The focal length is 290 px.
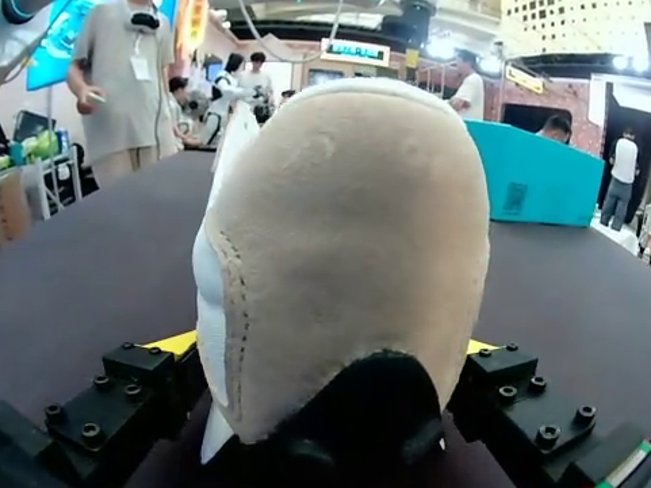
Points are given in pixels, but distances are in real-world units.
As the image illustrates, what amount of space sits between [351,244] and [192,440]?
108 millimetres

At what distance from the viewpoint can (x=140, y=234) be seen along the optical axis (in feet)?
0.820

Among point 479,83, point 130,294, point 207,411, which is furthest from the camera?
point 479,83

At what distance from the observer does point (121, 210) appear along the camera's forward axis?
305 mm

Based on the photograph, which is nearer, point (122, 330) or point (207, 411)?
point (207, 411)

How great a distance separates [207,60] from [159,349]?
17.783 feet

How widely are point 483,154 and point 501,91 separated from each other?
6.436m

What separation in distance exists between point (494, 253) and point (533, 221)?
191 millimetres

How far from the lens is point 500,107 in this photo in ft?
15.847

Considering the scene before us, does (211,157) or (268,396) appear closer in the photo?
(268,396)

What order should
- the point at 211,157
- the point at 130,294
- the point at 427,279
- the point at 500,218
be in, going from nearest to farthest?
the point at 427,279 < the point at 130,294 < the point at 500,218 < the point at 211,157

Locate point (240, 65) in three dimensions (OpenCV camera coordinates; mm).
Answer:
(-952, -1986, 2629)

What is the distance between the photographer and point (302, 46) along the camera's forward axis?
5.809m

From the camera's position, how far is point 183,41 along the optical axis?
3272 mm

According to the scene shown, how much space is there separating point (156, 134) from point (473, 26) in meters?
6.672

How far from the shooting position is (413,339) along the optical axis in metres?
0.048

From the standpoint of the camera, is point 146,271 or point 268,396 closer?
point 268,396

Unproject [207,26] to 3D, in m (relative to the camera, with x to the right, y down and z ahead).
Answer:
(-2.282, -4.190, 3.968)

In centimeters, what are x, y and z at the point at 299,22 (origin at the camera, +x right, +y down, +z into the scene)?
(-59.9, -528.4, 527.8)

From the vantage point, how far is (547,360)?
0.427ft

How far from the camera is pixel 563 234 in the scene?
1.110 feet

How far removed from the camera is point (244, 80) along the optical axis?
103.13 inches

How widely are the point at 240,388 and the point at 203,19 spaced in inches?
227.79
